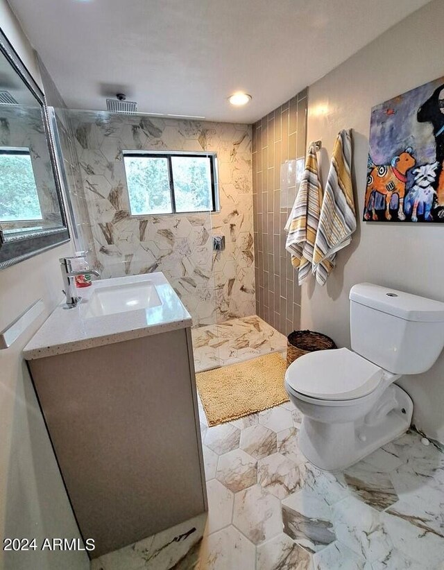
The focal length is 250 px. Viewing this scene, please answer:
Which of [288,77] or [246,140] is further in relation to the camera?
[246,140]

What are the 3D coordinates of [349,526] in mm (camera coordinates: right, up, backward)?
(541, -1022, -1049)

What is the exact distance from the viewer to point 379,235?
4.85ft

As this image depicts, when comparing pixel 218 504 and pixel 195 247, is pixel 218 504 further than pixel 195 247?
No

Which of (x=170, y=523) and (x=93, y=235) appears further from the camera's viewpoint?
(x=93, y=235)

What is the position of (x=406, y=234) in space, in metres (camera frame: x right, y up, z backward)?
(0.99, 0.27, -1.33)

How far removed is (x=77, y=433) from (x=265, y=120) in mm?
2732

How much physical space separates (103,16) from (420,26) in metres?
1.43

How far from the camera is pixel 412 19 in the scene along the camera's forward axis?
1.16m

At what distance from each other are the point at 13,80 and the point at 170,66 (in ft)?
3.10

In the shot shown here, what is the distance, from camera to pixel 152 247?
2.48 m

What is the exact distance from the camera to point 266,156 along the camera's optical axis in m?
2.44

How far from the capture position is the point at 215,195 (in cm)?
266

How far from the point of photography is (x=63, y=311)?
1.06m

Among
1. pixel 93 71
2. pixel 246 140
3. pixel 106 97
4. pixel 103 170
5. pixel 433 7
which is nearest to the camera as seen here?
pixel 433 7

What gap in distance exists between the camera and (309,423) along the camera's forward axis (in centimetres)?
139

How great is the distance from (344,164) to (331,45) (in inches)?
24.2

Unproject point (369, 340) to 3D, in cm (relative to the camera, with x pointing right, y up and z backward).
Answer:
(82, -31, -138)

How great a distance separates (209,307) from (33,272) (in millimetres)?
2017

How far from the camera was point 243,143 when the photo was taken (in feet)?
8.54

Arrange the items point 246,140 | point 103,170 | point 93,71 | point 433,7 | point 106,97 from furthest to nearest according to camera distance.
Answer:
point 246,140 → point 103,170 → point 106,97 → point 93,71 → point 433,7

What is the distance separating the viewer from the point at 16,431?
62 cm

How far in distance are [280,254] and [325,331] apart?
853mm
